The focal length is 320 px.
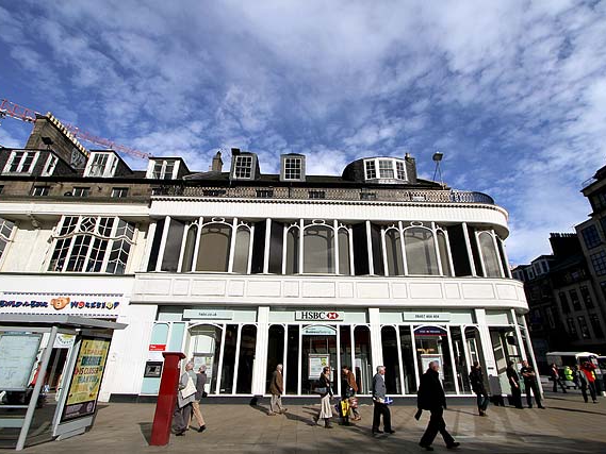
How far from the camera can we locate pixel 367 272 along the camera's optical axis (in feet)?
50.1

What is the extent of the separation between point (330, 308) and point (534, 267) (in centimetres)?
5239

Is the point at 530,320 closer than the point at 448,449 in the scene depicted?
No

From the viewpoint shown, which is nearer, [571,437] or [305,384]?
[571,437]

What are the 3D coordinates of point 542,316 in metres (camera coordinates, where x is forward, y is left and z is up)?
(48.15, -36.68, -13.70)

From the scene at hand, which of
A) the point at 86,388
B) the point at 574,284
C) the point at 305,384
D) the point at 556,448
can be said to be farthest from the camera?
the point at 574,284

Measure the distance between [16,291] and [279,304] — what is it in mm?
12533

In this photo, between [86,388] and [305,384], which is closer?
[86,388]

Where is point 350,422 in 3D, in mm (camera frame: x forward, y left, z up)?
(10117, -1526, -6204)

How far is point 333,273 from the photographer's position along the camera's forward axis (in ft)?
50.1

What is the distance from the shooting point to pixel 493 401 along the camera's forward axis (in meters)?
13.4

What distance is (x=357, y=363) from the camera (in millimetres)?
13979

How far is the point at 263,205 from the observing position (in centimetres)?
1653

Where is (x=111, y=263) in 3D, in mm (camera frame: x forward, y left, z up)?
(16267, 9543, -1814)

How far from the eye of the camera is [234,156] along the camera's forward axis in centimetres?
2097

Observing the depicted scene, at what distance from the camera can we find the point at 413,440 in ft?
25.5

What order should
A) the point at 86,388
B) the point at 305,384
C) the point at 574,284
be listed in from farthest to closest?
the point at 574,284, the point at 305,384, the point at 86,388

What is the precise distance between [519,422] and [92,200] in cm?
2080

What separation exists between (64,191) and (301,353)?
1700cm

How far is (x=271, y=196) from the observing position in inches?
722

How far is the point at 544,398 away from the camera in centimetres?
1653

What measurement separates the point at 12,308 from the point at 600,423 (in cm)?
2364

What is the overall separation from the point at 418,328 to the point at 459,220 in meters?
5.98
